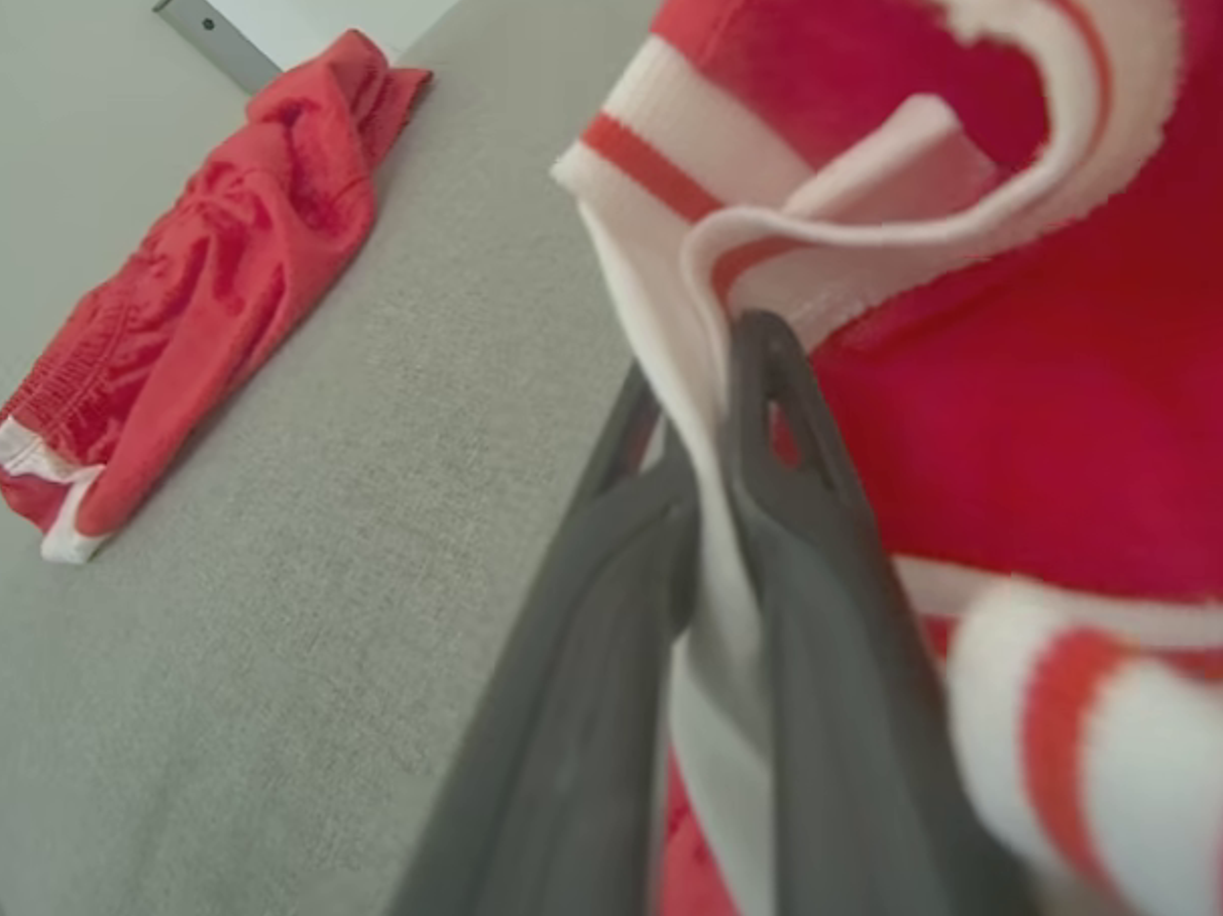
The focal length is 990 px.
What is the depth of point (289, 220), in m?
0.393
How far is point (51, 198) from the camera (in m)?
0.919
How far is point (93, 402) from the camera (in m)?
0.404
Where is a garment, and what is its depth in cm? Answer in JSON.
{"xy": [174, 329], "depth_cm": 41.4}
